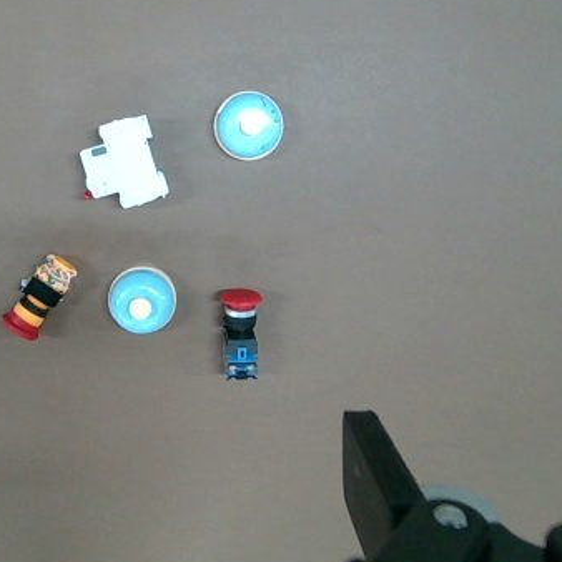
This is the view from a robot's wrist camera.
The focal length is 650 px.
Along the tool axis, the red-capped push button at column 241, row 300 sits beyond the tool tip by 417 millimeters.
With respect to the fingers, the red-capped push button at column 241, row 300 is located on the right.
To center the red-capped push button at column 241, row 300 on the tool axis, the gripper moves 58 millimeters to the right and 89 millimeters down.
